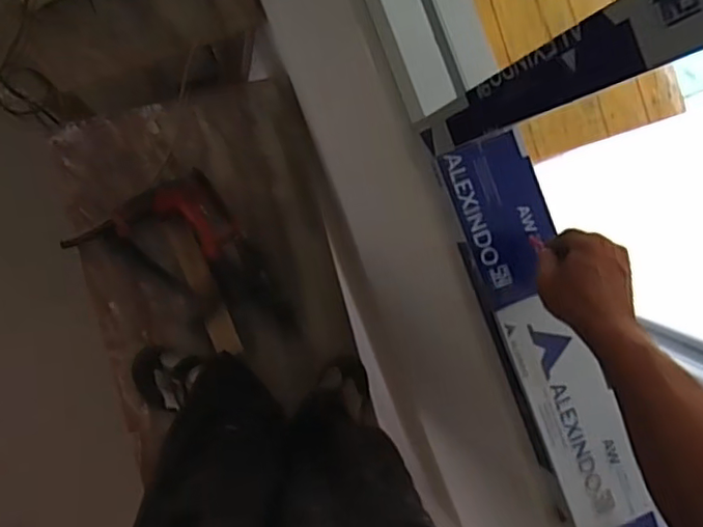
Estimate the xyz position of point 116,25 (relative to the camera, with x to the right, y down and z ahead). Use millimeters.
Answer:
(-460, -466, 1141)

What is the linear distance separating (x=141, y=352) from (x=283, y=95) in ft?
1.87

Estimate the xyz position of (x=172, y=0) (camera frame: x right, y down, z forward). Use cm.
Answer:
(-34.8, -51.1, 113.9)

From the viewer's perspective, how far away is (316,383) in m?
1.18

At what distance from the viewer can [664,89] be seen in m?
1.34

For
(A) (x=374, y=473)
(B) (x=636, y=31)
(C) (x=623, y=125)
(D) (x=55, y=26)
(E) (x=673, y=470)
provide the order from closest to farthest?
(B) (x=636, y=31) → (E) (x=673, y=470) → (A) (x=374, y=473) → (D) (x=55, y=26) → (C) (x=623, y=125)

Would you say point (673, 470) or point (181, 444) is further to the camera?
point (181, 444)

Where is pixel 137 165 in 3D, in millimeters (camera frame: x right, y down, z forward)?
(-406, -186, 1118)

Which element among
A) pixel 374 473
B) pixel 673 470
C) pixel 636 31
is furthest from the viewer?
pixel 374 473

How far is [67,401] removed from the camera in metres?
2.09

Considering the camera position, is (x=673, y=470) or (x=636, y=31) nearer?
(x=636, y=31)

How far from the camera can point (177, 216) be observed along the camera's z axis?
111.1 cm

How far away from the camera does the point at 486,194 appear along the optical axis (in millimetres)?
702

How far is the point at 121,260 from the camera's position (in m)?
1.13

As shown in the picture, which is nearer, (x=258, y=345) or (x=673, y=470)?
(x=673, y=470)

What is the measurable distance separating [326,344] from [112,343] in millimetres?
411

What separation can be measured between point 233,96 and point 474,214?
2.170ft

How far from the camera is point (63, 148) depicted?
108.1 cm

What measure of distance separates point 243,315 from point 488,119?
0.72m

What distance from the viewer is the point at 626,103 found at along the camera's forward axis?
1.31 meters

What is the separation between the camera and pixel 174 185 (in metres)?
1.05

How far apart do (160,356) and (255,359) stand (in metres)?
0.18

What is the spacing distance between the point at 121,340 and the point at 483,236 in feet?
2.48
